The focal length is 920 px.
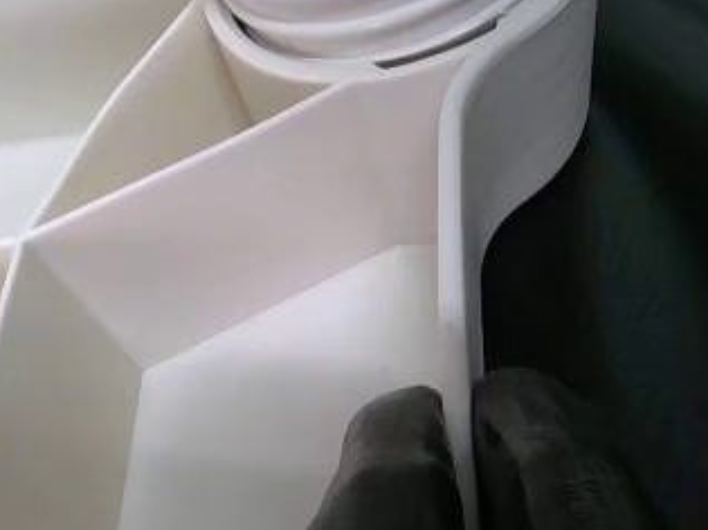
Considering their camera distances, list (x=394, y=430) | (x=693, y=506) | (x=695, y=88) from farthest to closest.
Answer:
1. (x=695, y=88)
2. (x=693, y=506)
3. (x=394, y=430)

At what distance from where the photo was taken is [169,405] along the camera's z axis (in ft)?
0.53

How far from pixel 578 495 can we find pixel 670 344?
3.25 inches

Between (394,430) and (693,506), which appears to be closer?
(394,430)

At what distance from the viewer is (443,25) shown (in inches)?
5.04

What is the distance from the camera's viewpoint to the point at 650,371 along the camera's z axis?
14.0cm

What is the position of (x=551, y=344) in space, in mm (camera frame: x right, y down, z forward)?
(32, 13, 148)

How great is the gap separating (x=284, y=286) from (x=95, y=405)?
0.04m

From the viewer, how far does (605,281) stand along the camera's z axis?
0.501 ft

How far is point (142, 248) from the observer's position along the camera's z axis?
0.15m

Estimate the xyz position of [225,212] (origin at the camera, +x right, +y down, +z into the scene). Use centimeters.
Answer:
(-2.0, -0.8, 14.9)

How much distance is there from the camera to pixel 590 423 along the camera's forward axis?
0.08 m

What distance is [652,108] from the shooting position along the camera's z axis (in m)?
0.17

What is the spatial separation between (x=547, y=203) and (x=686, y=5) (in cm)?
5.6

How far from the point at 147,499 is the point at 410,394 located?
76 mm

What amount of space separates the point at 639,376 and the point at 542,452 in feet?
0.24

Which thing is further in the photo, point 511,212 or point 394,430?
point 511,212

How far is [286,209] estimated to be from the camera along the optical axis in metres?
0.15

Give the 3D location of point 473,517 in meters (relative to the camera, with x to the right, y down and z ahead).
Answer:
(0.011, 0.023, 0.081)

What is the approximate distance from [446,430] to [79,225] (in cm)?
8.2

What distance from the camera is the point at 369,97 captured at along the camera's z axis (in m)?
0.14

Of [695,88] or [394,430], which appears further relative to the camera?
[695,88]

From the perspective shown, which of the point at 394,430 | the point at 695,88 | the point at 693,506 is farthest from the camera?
the point at 695,88
